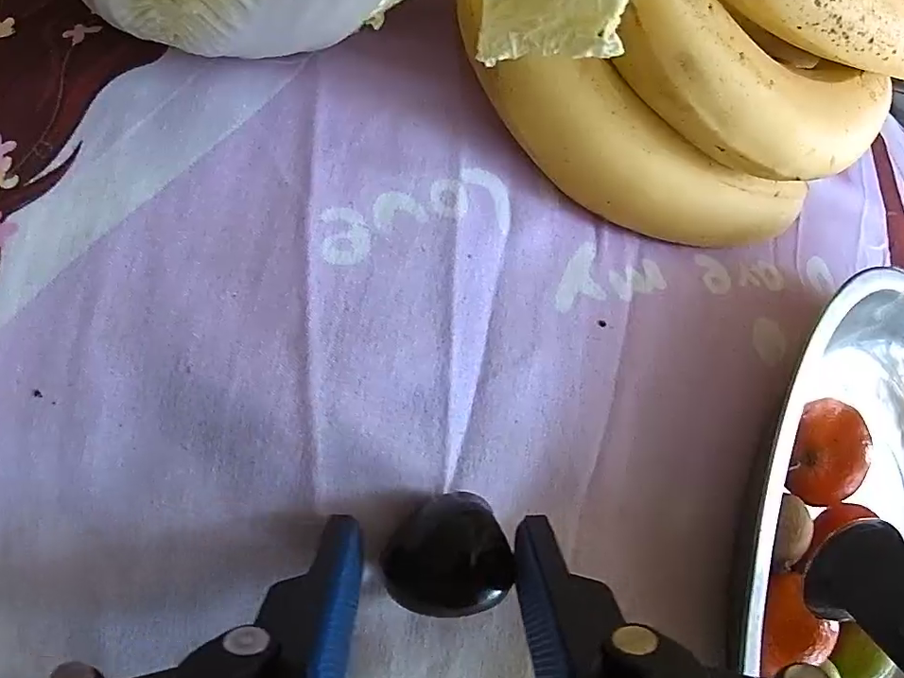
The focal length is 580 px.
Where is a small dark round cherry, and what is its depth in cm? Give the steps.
Location: (450, 555)
Edge pixels: (387, 589), (502, 532)
Apparent size = sqrt((502 - 387)^2 + (589 - 532)^2) = 128 px
Actual size ≈ 2.7 cm
Distance from the camera = focal length * actual size / apparent size = 580 * 2.7 / 128 = 12.2 cm
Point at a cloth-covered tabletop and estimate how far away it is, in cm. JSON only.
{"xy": [207, 339], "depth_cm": 14.4}
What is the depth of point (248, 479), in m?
0.14
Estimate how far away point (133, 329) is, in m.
0.14
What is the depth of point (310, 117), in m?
0.16
